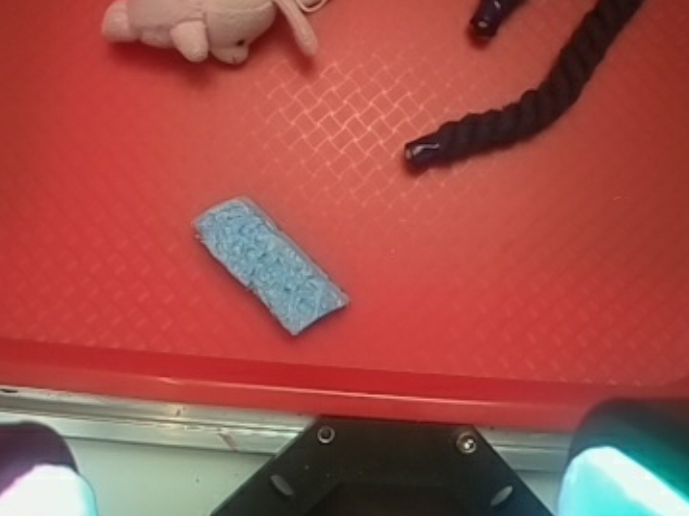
Prompt: Which of the two gets the larger horizontal pixel coordinate, the worm @ 595,37 or the sponge @ 274,266? Return JSON.
Response: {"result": "the worm"}

Prompt: Which direction, right or left as seen in the image, should the bunny @ 206,12 be nudged to get it closer to the worm @ 595,37? Return JSON.
Response: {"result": "right"}

Prompt: Is less or more of the bunny @ 206,12 found on the photo's right half than on its left half? Return JSON.
Response: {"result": "less"}

